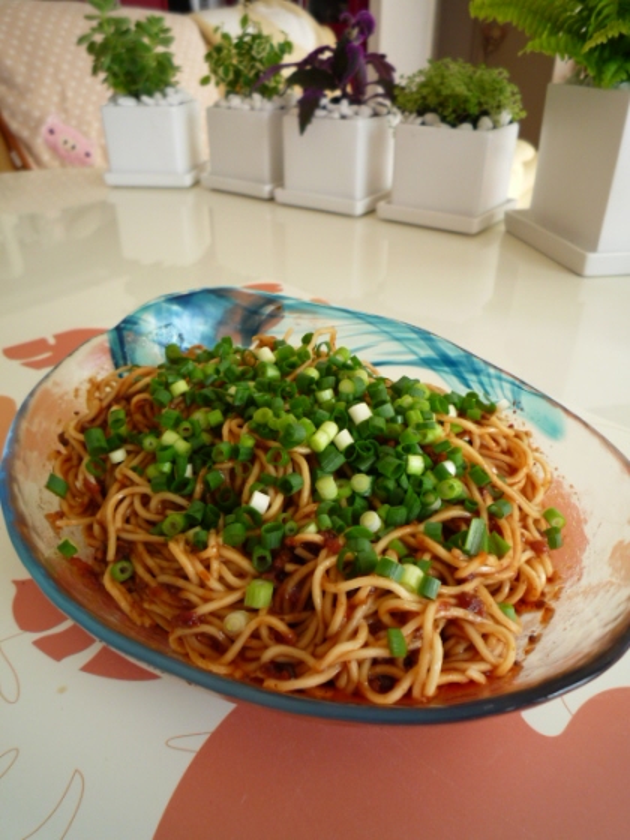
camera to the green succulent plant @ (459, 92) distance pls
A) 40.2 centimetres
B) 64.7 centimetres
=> B
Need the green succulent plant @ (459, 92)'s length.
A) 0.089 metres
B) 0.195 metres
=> A
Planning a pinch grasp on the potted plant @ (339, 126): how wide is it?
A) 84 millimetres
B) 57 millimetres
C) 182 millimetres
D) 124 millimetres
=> A
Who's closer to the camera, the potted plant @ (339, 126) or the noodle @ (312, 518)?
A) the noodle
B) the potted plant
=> A
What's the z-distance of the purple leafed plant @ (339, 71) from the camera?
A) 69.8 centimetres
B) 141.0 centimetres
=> A
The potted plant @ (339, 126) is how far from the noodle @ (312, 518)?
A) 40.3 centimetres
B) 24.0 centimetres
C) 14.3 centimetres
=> A
